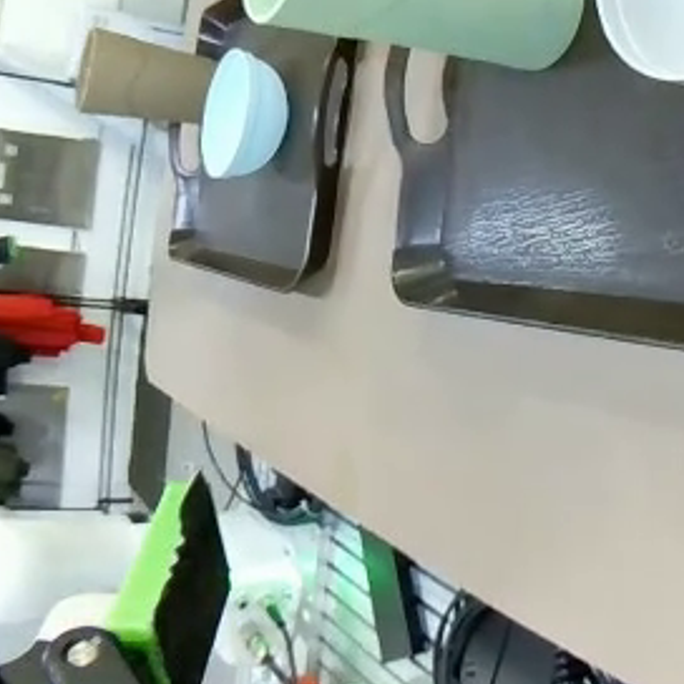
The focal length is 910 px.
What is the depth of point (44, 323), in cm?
388.6
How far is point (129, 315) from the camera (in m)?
4.319
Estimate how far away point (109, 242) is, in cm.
427.7
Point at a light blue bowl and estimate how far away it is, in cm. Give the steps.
Position in the image: (245, 114)
Opposite edges: (245, 54), (245, 174)
Apparent span = 174 - 54 = 120 px
Physical span ≈ 10.2 cm
Distance = focal length · physical span / apparent span = 910 · 10.2 / 120 = 77.3 cm
